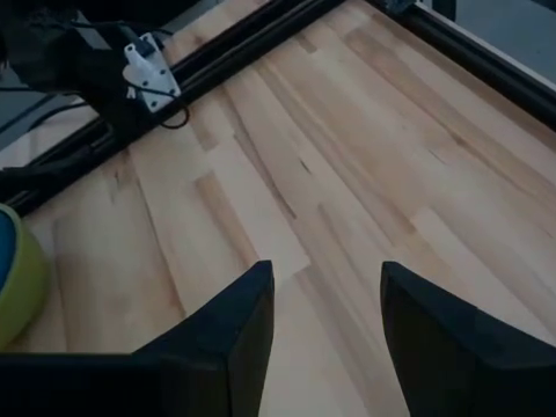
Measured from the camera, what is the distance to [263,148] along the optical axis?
448 millimetres

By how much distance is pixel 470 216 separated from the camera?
0.323 metres

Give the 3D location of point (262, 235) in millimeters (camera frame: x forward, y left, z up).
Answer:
(391, 16, -28)

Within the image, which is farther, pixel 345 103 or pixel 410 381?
pixel 345 103

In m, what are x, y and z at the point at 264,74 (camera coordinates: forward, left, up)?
(0.515, 0.018, 0.182)

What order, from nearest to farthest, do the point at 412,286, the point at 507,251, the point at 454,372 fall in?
the point at 454,372
the point at 412,286
the point at 507,251

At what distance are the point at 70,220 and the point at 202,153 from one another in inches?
7.99

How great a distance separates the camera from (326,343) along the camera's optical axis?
0.316 m

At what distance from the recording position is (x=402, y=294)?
0.084 metres

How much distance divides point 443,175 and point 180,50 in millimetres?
451

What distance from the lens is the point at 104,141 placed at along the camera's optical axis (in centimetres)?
54.1

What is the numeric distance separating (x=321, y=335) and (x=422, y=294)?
25.6 cm

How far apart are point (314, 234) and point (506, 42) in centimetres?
147.4

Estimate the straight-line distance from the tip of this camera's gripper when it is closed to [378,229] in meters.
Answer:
0.252

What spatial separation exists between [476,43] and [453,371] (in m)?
0.429

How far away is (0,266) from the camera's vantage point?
38.8 cm

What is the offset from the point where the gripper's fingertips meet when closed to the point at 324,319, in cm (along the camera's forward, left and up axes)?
(21.8, -2.6, -7.7)

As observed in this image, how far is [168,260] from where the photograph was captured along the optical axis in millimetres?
419

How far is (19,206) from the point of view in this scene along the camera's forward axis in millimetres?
539

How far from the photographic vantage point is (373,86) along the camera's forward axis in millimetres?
434

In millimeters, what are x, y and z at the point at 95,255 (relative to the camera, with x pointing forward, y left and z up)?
(463, 220, -57)

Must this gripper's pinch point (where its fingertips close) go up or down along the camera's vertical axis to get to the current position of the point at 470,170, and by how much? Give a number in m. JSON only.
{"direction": "up", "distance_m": 0.054}

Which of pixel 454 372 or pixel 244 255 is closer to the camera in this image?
pixel 454 372

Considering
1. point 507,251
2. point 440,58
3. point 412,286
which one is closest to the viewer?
point 412,286

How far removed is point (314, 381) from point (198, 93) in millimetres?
406

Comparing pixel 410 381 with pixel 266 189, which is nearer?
pixel 410 381

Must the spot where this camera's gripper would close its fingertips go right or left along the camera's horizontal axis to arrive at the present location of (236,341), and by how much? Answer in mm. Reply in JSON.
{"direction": "left", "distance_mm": 21}
